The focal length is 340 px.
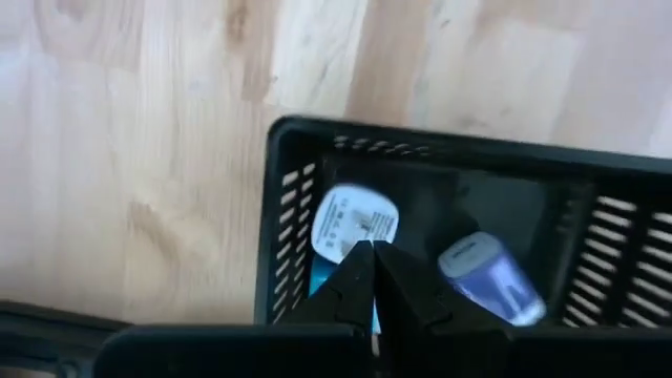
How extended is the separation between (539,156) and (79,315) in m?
0.228

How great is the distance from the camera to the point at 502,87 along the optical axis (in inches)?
5.87

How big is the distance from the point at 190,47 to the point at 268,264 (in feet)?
0.340

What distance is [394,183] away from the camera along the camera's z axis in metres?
0.160

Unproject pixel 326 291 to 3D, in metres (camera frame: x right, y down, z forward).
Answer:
(-0.003, 0.021, 0.071)

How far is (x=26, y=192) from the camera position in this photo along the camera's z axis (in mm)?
167

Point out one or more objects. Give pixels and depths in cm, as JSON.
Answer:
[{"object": "pale blue tube", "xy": [488, 275], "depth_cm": 14.2}]

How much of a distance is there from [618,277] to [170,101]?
21.3 centimetres

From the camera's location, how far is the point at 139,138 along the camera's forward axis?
0.159 meters

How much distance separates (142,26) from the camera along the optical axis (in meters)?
0.147

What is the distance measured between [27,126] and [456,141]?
7.55 inches

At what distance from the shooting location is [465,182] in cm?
15.9

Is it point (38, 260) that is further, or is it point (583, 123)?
point (38, 260)

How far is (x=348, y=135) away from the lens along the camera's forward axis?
0.103m

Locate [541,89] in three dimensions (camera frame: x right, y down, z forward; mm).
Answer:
(89, -45, 149)

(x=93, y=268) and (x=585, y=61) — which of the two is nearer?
(x=585, y=61)

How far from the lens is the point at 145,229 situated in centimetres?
17.0

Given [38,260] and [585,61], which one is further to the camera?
[38,260]
